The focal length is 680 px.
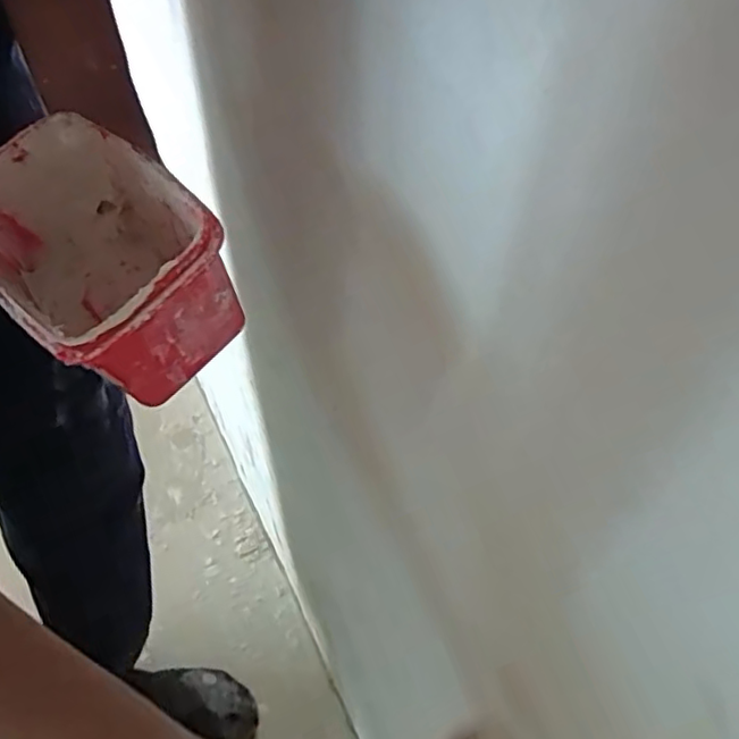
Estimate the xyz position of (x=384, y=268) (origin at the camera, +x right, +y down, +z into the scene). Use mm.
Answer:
(7, -55, 361)

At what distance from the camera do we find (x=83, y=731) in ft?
0.994

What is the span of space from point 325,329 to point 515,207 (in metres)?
0.273

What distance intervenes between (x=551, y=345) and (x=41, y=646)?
26.6cm

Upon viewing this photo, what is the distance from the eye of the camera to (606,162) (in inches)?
8.04

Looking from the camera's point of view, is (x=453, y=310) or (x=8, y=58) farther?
(x=8, y=58)

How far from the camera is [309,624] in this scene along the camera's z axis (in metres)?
1.044

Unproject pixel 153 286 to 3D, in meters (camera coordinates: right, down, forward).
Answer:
(-0.097, -0.038, 0.296)

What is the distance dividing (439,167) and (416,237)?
0.157 feet

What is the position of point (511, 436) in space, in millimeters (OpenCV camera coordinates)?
(58, 26, 298)

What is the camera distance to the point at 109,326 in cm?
28.9

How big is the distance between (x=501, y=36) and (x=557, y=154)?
0.042m

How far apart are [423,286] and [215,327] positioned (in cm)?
11.3

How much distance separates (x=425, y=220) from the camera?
30.2 cm

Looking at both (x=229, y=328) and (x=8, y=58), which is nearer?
(x=229, y=328)

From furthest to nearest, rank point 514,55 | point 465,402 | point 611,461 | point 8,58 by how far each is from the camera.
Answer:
1. point 8,58
2. point 465,402
3. point 611,461
4. point 514,55

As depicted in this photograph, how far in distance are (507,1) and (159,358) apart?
22.6 centimetres

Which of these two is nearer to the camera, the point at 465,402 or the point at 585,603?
the point at 585,603

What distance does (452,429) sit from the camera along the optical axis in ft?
1.144

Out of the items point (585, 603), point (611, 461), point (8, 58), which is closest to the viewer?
point (611, 461)

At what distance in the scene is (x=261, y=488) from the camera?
1.032 m

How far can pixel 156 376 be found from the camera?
344 mm

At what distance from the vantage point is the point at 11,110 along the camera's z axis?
18.83 inches
